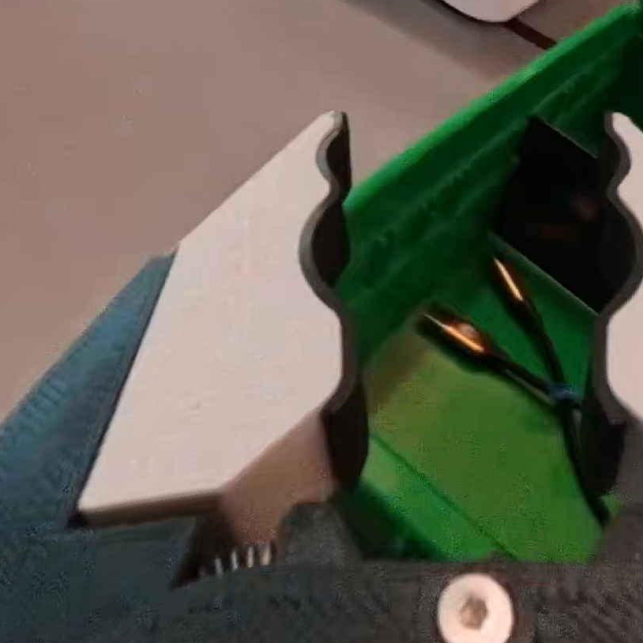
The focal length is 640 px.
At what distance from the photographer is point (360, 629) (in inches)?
2.21

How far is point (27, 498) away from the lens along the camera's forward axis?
0.075 metres

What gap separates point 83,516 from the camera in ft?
0.239

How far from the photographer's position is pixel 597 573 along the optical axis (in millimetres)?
55

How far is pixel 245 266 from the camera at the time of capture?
9.4cm

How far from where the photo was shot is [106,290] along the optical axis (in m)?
0.280

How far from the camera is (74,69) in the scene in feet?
1.114
